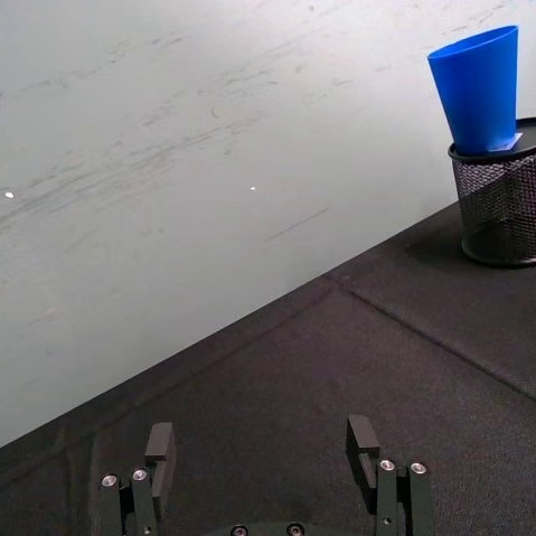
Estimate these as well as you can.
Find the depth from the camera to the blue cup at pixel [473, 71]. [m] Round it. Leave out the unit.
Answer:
0.32
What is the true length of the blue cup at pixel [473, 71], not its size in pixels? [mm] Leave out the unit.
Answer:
93
